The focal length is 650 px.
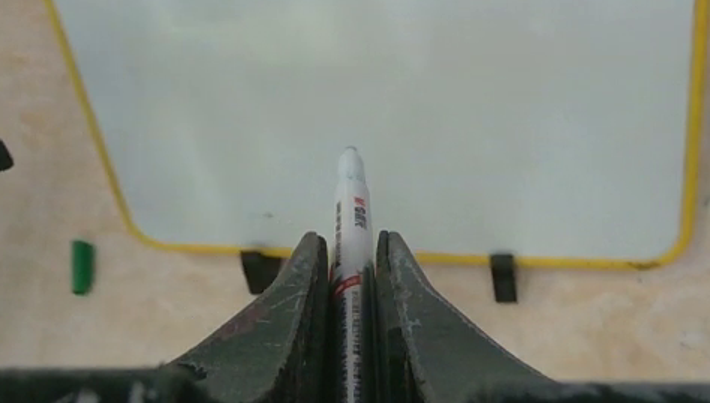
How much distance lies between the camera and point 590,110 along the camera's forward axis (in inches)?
11.65

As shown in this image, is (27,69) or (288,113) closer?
(288,113)

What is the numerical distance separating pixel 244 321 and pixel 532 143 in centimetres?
24.2

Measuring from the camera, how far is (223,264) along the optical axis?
45.9cm

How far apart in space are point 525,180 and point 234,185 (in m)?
0.172

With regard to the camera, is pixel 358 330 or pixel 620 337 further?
pixel 620 337

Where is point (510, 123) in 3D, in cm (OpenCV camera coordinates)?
(7.5, -3.8, 31.0)

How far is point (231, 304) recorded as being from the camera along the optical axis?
0.444m

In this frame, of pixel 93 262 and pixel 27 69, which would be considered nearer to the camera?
pixel 93 262

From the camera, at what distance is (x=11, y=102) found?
1.970 ft

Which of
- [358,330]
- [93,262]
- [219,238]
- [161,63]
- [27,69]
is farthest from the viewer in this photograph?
[27,69]

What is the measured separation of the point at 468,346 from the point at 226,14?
0.281 m

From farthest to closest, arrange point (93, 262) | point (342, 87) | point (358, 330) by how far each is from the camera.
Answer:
1. point (93, 262)
2. point (342, 87)
3. point (358, 330)

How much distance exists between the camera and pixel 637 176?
30.7cm

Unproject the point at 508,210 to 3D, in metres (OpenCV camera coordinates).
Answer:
(0.080, 0.004, 0.337)

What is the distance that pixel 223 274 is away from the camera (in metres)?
0.456

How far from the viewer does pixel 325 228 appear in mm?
391

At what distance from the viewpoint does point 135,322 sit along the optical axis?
1.516ft

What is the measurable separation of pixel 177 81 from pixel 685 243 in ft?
0.936

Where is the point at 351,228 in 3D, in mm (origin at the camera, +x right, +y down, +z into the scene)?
(-1, 6, 154)

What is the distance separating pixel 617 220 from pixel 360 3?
0.551ft

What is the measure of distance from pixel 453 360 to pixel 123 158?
1.201 ft

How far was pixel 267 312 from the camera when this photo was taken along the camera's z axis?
0.100 m
